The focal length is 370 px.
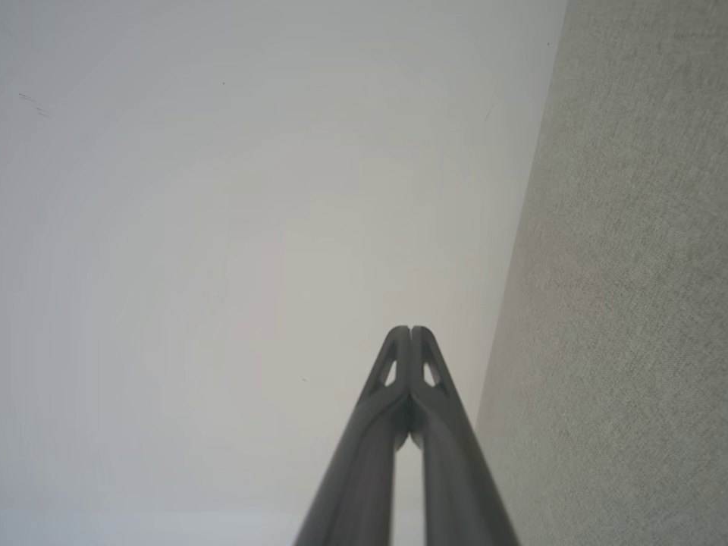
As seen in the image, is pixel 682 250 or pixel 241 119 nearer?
pixel 682 250

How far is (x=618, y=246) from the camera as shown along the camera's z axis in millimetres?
191

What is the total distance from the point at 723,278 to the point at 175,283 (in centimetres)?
59.0

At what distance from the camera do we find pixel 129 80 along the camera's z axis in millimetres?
453

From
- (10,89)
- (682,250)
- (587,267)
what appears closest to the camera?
(682,250)

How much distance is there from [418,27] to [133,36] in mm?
322

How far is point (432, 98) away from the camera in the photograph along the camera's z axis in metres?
0.459

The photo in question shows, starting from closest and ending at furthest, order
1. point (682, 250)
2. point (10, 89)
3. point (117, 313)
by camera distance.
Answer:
1. point (682, 250)
2. point (10, 89)
3. point (117, 313)

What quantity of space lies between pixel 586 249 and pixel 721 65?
0.393 feet

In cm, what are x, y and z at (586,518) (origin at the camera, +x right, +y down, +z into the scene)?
(14.2, 15.8, 22.3)

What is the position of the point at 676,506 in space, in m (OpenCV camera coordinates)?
(0.138, 0.105, 0.149)

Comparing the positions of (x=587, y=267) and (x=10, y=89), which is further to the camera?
(x=10, y=89)

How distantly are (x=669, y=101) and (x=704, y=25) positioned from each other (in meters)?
0.032

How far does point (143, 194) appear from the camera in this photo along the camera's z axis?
50.5cm

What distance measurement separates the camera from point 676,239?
0.149 meters

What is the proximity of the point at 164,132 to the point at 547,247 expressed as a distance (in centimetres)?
45.6

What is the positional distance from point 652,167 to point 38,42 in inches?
24.10

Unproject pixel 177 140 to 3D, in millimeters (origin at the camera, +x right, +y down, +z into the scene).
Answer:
(-227, -162, 481)

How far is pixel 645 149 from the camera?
6.73 inches

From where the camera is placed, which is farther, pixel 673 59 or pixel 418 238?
pixel 418 238

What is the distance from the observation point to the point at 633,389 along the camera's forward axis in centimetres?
17.8

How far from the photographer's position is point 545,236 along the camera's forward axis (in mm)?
298

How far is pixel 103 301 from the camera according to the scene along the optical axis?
1.864ft
